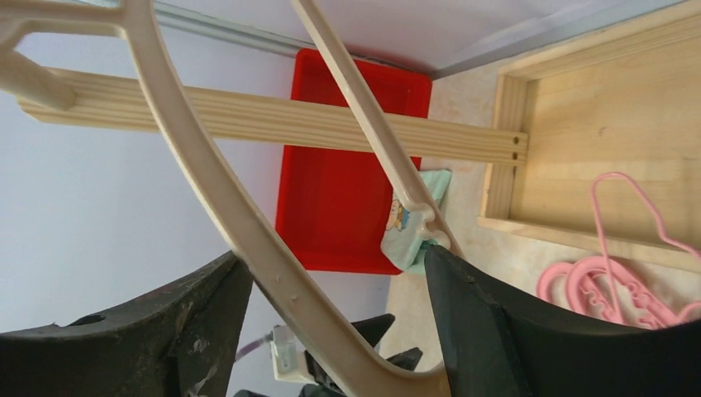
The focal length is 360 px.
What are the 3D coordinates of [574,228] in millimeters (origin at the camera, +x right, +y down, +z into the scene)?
(275, 34, 435)

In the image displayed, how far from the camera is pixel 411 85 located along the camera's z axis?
0.789 meters

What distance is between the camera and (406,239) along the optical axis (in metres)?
0.726

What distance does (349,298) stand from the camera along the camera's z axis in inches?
34.01

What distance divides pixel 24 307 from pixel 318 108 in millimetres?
666

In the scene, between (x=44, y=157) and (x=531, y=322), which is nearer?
(x=531, y=322)

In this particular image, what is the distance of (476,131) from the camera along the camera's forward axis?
478mm

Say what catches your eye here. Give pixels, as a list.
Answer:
- beige hanger [274, 282]

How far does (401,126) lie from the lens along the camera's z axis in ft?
1.426

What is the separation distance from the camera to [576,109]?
449 mm

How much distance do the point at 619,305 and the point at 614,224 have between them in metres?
0.088

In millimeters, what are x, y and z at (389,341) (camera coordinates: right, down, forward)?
(90, 326, 825)

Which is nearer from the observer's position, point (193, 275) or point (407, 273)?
point (193, 275)

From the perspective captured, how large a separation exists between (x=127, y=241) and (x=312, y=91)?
0.464 m

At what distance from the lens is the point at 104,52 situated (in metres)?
0.632

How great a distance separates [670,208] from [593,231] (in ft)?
0.256

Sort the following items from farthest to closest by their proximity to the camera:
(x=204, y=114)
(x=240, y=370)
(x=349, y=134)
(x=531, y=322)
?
(x=240, y=370) > (x=349, y=134) > (x=204, y=114) > (x=531, y=322)

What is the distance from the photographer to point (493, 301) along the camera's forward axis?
0.086 meters
